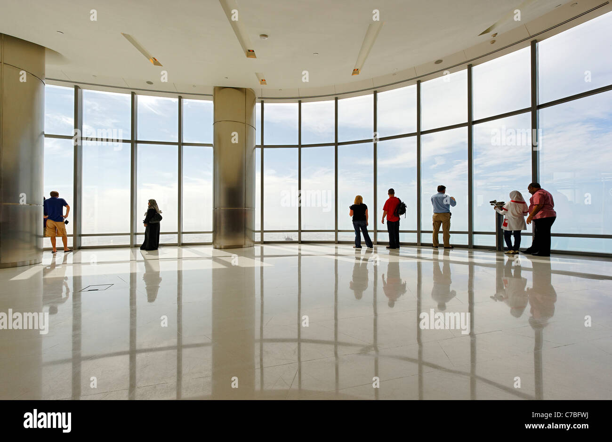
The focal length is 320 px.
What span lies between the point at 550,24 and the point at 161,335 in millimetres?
10325

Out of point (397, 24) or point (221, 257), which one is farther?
point (221, 257)

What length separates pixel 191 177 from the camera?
1177 cm

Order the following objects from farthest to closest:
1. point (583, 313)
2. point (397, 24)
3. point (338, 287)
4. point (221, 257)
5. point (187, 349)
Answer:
point (221, 257), point (397, 24), point (338, 287), point (583, 313), point (187, 349)

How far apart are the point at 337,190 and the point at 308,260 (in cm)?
528

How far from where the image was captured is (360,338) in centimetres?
234

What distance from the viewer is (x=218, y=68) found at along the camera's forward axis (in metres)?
8.81

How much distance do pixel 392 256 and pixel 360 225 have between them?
2480mm

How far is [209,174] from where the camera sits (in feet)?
39.5

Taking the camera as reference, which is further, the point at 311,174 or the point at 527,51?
the point at 311,174

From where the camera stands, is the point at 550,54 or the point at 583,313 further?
the point at 550,54

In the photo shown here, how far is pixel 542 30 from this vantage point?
25.7 ft

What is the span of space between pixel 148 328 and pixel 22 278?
4141 millimetres

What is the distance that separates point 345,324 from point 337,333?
0.23 meters

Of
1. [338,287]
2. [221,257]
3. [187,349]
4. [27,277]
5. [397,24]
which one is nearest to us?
[187,349]

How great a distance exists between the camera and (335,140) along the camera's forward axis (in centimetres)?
1202

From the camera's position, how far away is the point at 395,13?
632 centimetres

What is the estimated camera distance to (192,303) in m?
3.39

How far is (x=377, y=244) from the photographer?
37.7 ft

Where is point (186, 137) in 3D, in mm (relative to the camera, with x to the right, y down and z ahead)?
(-4443, -3120, 11734)

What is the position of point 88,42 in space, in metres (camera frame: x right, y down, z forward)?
(-5.01, -4.11, 7.27)

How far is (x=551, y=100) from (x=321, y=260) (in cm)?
724

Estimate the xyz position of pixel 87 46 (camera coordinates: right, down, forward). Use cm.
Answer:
(-518, -414, 748)
